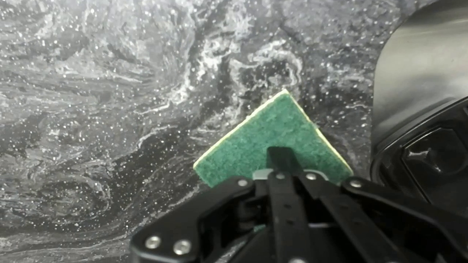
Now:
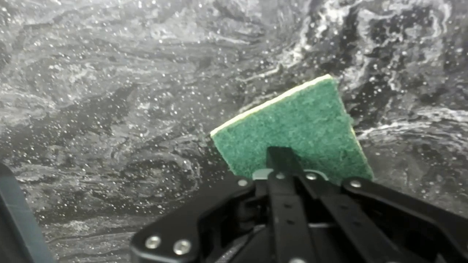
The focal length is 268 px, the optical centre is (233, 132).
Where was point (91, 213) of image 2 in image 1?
[13, 230]
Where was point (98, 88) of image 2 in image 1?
[11, 115]
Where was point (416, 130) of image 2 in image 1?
hidden
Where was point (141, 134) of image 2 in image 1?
[54, 158]
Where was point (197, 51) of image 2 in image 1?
[97, 86]
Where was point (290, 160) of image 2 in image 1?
on the gripper
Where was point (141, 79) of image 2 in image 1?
[50, 108]
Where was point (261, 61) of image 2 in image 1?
[154, 98]
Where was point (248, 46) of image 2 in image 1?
[141, 84]
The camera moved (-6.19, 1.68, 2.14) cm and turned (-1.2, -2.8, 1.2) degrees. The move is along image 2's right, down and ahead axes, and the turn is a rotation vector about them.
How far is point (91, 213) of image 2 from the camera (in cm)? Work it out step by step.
In image 1: (13, 230)
Lens distortion: small
With the camera's turn undone = (13, 230) rotated by (1.2, 2.8, -1.2) degrees = (38, 224)
Parallax in x = 38 - 91 = -53 px
Pixels from centre = 38 - 233 = -195 px
Depth = (focal length * move right - pixels from centre * move ahead) / parallax = (268 * (-6.19) - (-195) * 2.14) / (-53) = (-1658.92 - (-417.3)) / (-53) = -1241.62 / (-53) = 23.4 cm
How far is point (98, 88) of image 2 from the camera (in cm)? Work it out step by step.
In image 1: (11, 115)
Lens distortion: small
With the camera's turn undone = (11, 115) rotated by (1.2, 2.8, -1.2) degrees = (32, 114)
Parallax in x = 32 - 98 = -66 px
Pixels from centre = 32 - 233 = -201 px
Depth = (focal length * move right - pixels from centre * move ahead) / parallax = (268 * (-6.19) - (-201) * 2.14) / (-66) = (-1658.92 - (-430.14)) / (-66) = -1228.78 / (-66) = 18.6 cm
